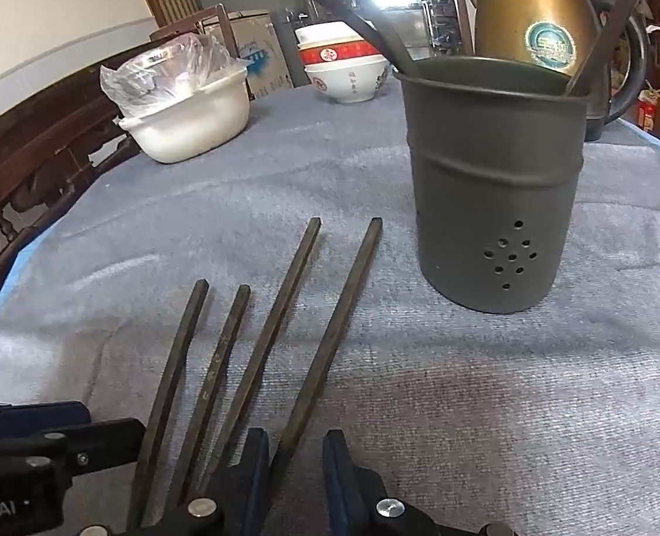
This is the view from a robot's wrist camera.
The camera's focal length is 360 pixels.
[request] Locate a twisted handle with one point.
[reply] No twisted handle in this image.
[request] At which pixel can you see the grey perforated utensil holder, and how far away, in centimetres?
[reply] (496,194), 11.8 cm
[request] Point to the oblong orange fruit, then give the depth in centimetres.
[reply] No oblong orange fruit in this image.
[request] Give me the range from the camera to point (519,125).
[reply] Around 9.8 cm.
